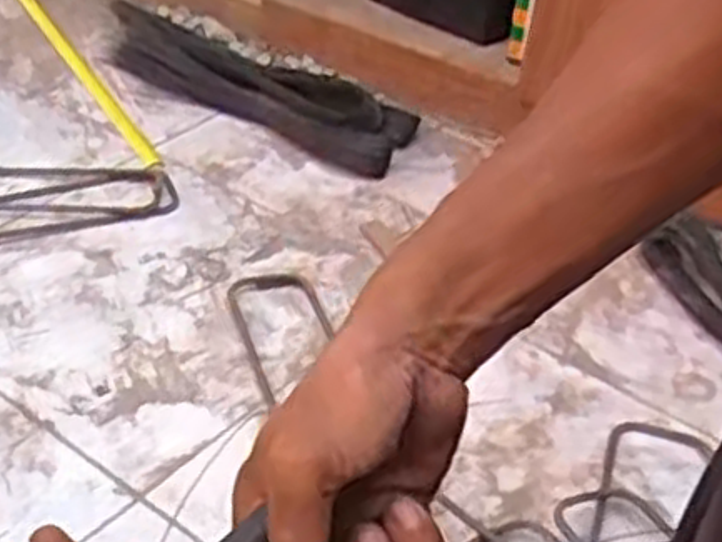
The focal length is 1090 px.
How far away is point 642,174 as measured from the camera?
447mm

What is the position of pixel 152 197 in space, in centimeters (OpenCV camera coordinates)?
(-23.9, -8.4, 123.6)

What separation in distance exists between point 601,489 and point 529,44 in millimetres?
573

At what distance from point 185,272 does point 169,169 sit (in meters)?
0.201

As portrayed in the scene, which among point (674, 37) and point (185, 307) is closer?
point (674, 37)

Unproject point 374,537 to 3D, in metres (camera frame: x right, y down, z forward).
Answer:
(0.005, 0.110, 0.443)

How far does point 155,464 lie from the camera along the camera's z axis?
0.921 m

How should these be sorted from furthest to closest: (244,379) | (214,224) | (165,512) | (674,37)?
1. (214,224)
2. (244,379)
3. (165,512)
4. (674,37)

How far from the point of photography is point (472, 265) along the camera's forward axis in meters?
0.445

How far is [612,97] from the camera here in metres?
0.446

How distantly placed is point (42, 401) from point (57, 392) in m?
0.017

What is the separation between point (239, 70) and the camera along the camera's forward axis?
1.515m

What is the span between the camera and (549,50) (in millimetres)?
1269

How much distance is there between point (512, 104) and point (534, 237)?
979 millimetres

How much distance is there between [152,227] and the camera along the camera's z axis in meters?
1.201

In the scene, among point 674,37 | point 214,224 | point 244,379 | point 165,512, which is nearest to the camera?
point 674,37

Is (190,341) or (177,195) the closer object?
(190,341)

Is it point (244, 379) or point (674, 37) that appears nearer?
point (674, 37)

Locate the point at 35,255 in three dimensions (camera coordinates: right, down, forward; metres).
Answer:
(-0.350, -0.017, 1.145)

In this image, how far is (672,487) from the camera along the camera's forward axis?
37.29 inches

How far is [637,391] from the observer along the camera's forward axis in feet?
3.443

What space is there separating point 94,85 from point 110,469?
702 millimetres

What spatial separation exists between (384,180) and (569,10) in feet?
0.903
